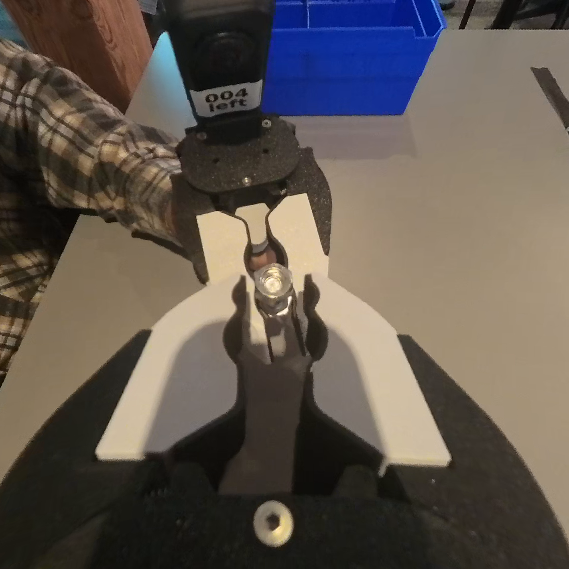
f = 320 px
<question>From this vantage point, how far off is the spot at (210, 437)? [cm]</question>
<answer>6.4</answer>
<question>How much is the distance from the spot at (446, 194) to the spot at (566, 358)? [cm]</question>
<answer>19.9</answer>
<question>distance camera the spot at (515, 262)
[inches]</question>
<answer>12.9</answer>
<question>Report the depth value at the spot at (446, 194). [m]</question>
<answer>0.376</answer>
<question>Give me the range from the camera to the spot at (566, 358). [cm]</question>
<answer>27.8</answer>
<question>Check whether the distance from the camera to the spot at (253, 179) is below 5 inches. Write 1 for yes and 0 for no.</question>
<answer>0</answer>
